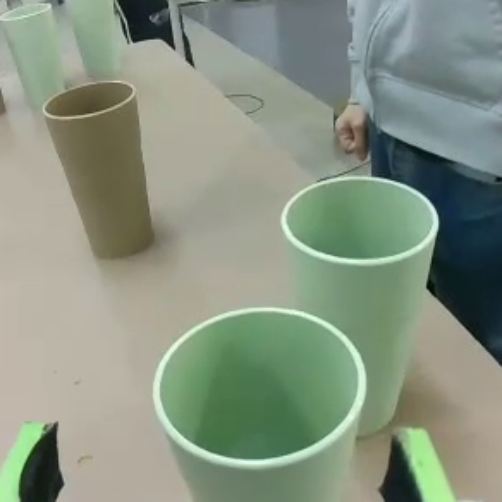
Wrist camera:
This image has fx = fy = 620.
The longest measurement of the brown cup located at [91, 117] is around 6.8 in.
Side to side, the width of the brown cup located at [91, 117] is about 2.8 in.
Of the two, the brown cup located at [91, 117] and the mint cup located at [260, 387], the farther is the brown cup.
